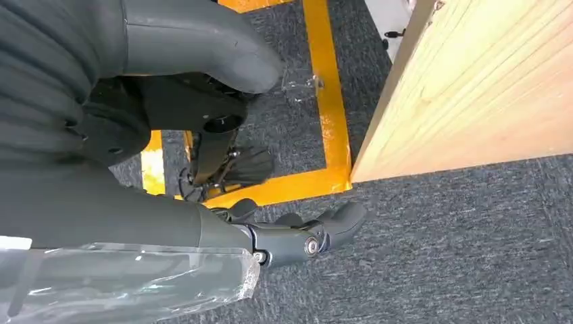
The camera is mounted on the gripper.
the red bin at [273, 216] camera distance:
not in frame
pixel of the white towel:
can't see any white towel
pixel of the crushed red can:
no crushed red can in this image
the carpet at [459, 244] camera range:
24.7 inches
